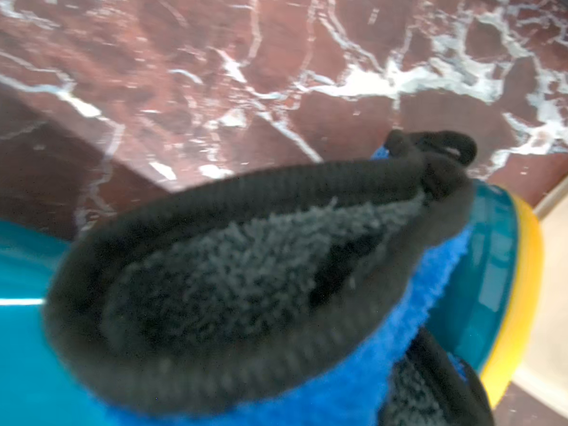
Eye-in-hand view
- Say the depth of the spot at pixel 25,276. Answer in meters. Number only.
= 0.146
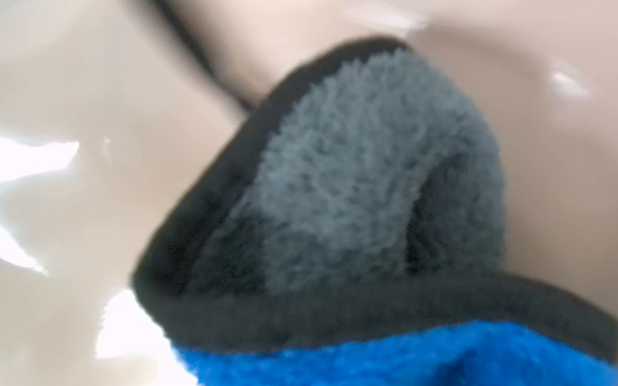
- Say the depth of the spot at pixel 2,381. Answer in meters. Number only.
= 0.231
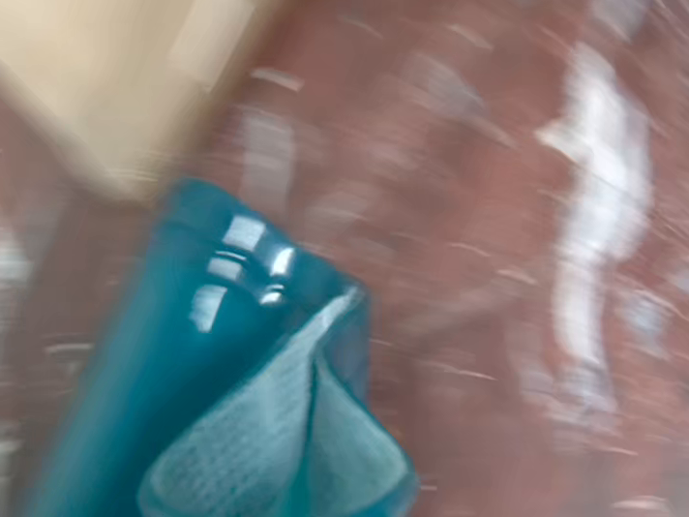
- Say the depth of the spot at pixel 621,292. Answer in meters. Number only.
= 0.207
